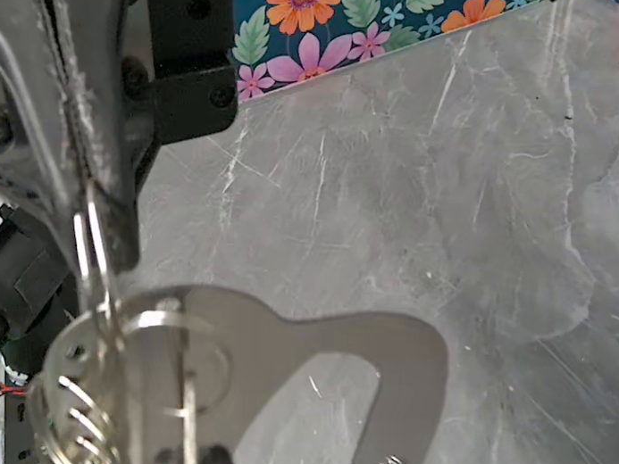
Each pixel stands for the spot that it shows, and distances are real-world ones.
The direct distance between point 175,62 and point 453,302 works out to forty-three centimetres.
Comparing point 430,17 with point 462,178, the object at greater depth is point 430,17.
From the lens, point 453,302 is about fifty-six centimetres away.
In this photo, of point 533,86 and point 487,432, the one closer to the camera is point 487,432.
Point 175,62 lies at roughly sixteen centimetres from the camera.
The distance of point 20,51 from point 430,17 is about eighty-five centimetres.
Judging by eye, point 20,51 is nine centimetres from the camera.
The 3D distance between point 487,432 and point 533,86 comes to forty centimetres.
